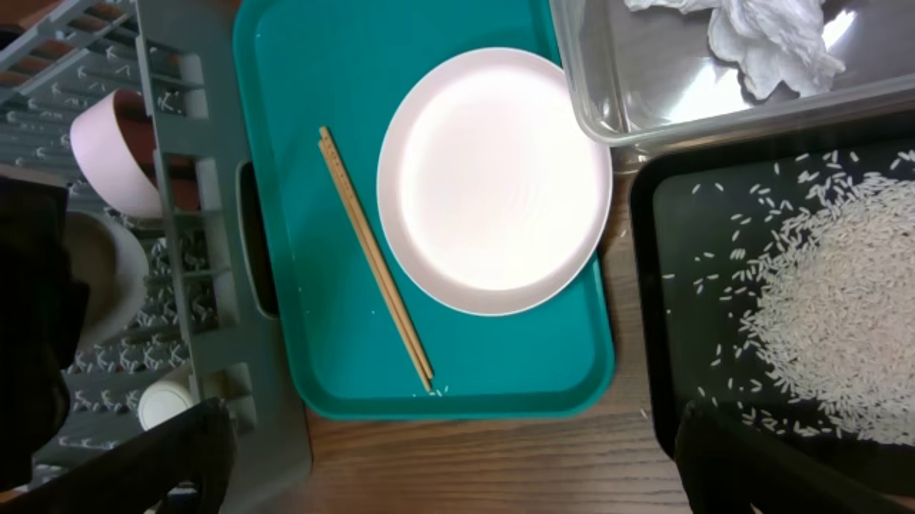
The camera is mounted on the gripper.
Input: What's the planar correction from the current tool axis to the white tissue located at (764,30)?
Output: 6.0 in to the right / 3.1 in up
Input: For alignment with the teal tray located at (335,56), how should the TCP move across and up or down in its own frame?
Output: 4.2 in to the left / 2.4 in up
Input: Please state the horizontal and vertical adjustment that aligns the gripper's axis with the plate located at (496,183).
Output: 1.2 in to the right / 1.0 in down
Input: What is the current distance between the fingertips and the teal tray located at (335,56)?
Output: roughly 15.5 in
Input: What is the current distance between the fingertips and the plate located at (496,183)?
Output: roughly 10.6 in
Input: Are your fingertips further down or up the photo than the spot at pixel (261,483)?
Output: up
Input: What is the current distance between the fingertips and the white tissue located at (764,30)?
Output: roughly 9.8 in
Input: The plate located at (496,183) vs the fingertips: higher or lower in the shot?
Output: higher
